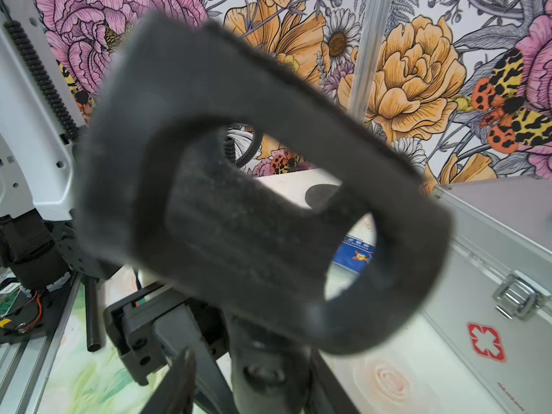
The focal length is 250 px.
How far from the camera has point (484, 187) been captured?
33.0 centimetres

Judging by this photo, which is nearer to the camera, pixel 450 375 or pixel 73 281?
pixel 450 375

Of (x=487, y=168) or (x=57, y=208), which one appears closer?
(x=57, y=208)

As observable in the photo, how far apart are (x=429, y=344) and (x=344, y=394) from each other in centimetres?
33.9

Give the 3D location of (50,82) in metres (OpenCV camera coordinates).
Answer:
(-0.184, -0.094, 0.181)

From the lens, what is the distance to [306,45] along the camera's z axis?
2.091 ft

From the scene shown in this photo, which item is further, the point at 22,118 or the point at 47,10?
the point at 47,10

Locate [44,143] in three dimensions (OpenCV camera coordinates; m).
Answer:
(-0.193, -0.049, 0.183)

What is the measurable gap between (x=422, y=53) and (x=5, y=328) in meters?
0.867

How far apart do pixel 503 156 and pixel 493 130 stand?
4.6 centimetres

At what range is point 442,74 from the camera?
55.8cm

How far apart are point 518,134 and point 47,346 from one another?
77.0cm

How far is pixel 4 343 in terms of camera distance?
0.268 metres

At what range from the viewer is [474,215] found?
0.952 ft

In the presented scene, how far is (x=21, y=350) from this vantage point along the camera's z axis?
26.8 centimetres

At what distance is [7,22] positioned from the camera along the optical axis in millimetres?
159

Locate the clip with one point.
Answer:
(245,214)

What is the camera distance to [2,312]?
0.292m
